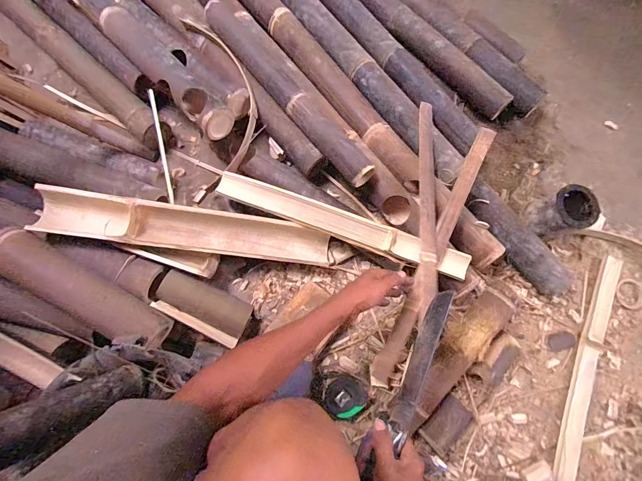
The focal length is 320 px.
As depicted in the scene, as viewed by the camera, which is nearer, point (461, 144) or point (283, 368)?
point (283, 368)

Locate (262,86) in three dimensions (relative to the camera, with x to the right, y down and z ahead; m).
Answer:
(-0.137, -0.362, 0.773)

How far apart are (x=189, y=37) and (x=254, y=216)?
0.472 meters

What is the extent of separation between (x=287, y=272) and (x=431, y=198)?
358 millimetres

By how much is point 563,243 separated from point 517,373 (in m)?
0.348

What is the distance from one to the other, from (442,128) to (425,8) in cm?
38.2

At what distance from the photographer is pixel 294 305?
68.2cm

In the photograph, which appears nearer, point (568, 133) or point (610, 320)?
point (610, 320)

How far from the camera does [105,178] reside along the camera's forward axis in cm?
76.7

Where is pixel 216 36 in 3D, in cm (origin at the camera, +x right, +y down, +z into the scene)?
(-25.8, -50.5, 82.4)

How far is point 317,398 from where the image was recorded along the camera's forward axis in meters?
0.676

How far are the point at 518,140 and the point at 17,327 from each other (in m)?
1.219

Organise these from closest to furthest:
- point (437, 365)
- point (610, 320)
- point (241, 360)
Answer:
point (241, 360) → point (437, 365) → point (610, 320)

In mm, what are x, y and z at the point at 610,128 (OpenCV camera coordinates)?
(818, -315, 893)

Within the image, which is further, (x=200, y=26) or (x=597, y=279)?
(x=200, y=26)

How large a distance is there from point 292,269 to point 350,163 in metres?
0.268

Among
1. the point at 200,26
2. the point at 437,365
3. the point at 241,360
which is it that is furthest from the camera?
the point at 200,26

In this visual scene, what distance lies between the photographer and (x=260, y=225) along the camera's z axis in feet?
2.356

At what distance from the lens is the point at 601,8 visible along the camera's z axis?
3.317ft

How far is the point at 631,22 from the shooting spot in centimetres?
99.3

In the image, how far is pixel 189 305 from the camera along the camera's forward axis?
0.667 meters

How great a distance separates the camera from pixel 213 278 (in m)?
0.691

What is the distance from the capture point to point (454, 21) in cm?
87.4
